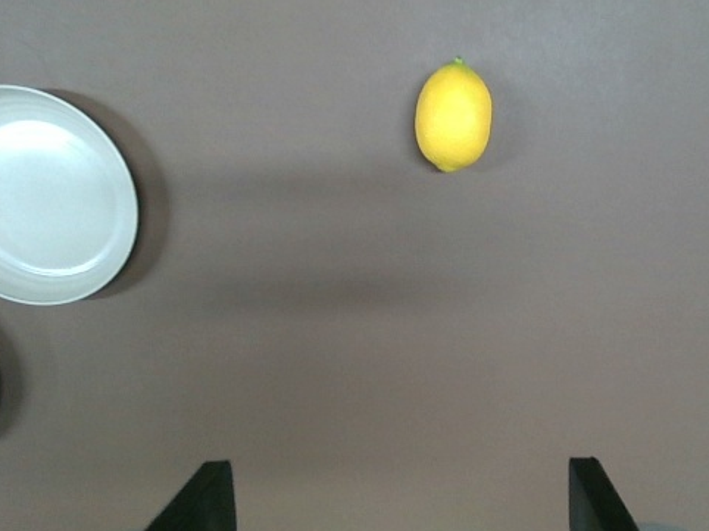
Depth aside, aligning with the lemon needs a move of 2.5 cm right and 15.0 cm up.
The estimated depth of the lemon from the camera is 44.8 cm.
